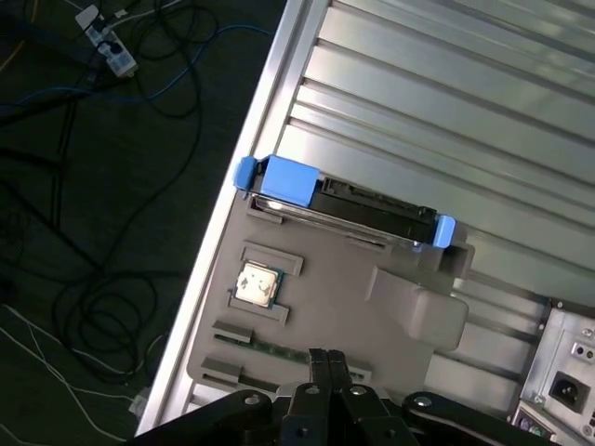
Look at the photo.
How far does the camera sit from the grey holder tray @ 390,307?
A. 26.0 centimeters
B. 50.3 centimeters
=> A. 26.0 centimeters
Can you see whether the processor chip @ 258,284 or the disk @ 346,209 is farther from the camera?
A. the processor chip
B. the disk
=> A. the processor chip
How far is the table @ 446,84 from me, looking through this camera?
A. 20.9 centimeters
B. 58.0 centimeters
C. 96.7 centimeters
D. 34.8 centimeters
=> D. 34.8 centimeters
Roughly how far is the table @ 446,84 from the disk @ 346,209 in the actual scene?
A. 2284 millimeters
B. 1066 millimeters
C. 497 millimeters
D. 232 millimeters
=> D. 232 millimeters
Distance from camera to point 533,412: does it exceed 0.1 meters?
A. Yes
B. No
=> A. Yes
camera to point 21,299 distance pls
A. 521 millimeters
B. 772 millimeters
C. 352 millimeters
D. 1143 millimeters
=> D. 1143 millimeters
